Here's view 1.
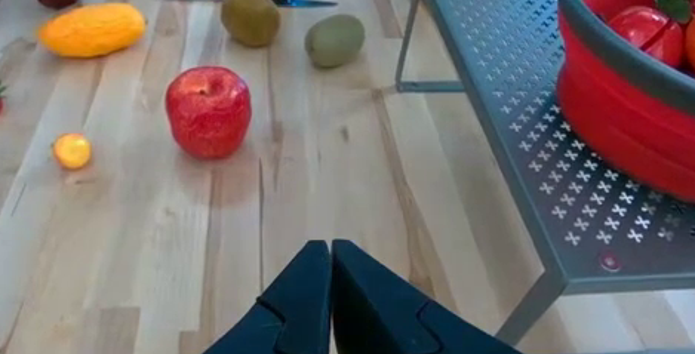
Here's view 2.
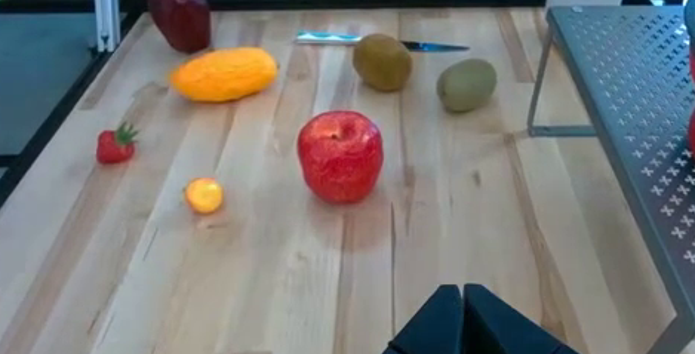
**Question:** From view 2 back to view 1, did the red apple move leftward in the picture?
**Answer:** yes

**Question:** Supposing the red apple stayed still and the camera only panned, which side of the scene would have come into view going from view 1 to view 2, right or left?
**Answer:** left

